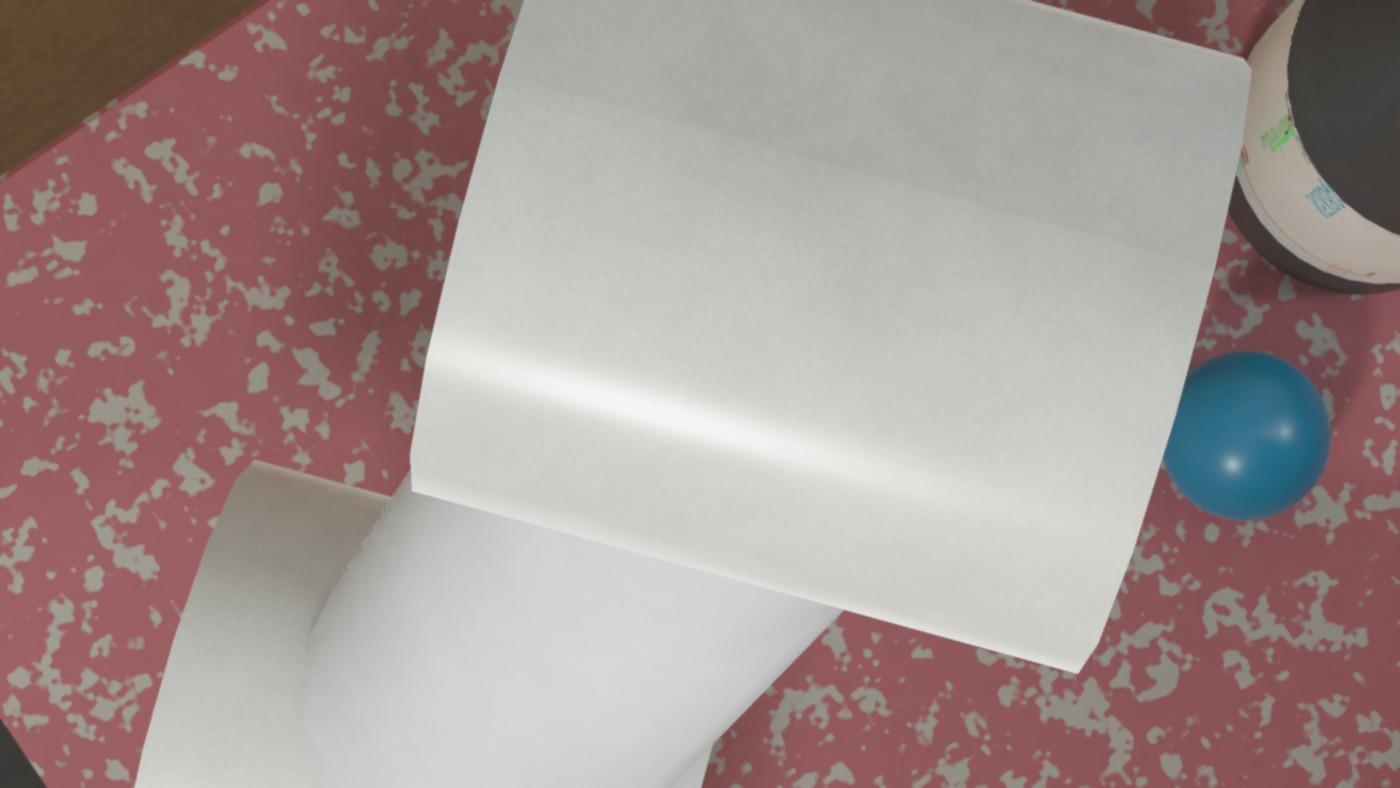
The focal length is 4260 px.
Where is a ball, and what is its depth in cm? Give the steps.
Location: (1247, 436)
Edge pixels: (1227, 518), (1274, 356)
Span in the image = √((1274 − 1227)² + (518 − 356)²) = 169 px
Actual span ≈ 4.2 cm
Depth = focal length × actual span / span in the image = 4260 × 4.2 / 169 = 105.9 cm
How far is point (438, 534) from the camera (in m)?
0.78
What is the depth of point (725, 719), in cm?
81.1
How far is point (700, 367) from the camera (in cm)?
65.5
